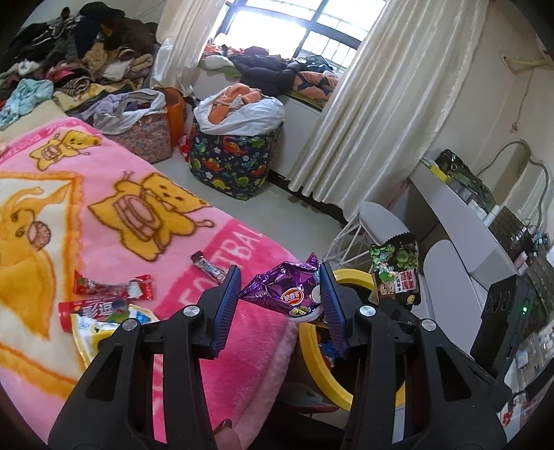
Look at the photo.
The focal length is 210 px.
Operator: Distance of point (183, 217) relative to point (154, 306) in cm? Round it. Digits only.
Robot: 16
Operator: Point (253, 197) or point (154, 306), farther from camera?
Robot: point (253, 197)
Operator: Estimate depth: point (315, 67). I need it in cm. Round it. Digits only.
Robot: 120
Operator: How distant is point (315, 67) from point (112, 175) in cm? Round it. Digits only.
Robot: 145
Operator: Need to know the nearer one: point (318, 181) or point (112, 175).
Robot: point (112, 175)
